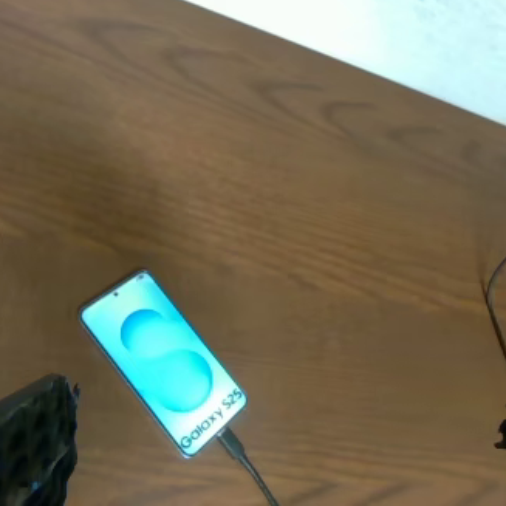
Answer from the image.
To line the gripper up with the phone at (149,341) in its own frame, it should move 11.6 centimetres left and 19.0 centimetres down.
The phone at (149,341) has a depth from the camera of 40.9 centimetres.
